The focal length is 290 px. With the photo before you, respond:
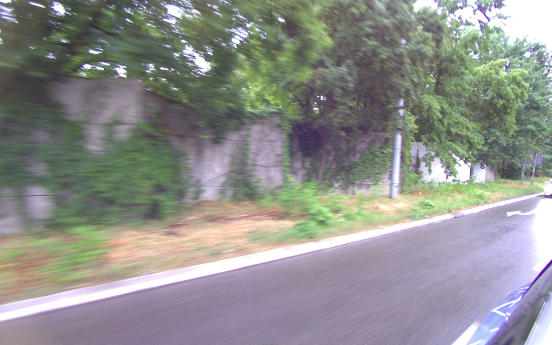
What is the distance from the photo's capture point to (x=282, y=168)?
9638 mm

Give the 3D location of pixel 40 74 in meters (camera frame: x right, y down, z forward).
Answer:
(-4.00, -1.57, 4.94)

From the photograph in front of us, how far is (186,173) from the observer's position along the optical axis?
8.74 m

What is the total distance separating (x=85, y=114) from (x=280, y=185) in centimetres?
569

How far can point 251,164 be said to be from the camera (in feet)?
32.1

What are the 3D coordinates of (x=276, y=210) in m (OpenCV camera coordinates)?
(0.12, 1.06, 7.62)

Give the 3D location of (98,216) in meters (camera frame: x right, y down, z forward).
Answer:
(-3.67, 0.96, 6.01)

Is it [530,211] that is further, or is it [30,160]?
[530,211]

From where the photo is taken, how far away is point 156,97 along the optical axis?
297 inches

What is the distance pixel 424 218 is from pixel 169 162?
24.7 feet

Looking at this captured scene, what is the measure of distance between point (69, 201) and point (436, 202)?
1212 cm

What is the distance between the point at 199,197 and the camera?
908 centimetres

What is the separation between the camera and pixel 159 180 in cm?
664

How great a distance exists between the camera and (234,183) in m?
9.68

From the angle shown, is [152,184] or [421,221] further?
[421,221]

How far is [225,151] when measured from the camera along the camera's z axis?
9616mm

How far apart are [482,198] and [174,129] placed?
13.8 m

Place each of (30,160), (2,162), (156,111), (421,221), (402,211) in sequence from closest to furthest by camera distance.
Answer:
1. (2,162)
2. (30,160)
3. (156,111)
4. (421,221)
5. (402,211)

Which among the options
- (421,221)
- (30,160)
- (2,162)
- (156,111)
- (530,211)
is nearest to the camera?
(2,162)

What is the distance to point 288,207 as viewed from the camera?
26.2 feet

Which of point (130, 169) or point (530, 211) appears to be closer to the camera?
point (130, 169)

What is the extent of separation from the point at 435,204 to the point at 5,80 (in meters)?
12.4

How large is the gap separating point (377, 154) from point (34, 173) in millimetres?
12057
